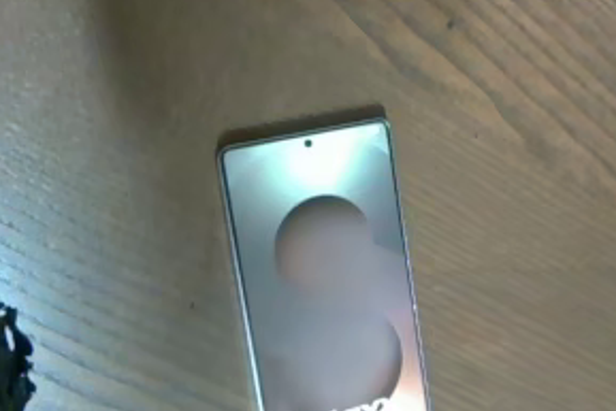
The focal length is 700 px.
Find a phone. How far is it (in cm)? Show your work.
Pixel: (312, 194)
Opposite edges: (244, 323), (413, 297)
Size in the image = sqrt((413 - 244)^2 + (323 - 297)^2) = 171 px
Actual size ≈ 7.7 cm
Distance from the camera = focal length * actual size / size in the image = 700 * 7.7 / 171 = 31.5 cm
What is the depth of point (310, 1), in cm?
30.7
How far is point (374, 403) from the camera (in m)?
0.312
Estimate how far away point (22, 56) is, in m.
0.259
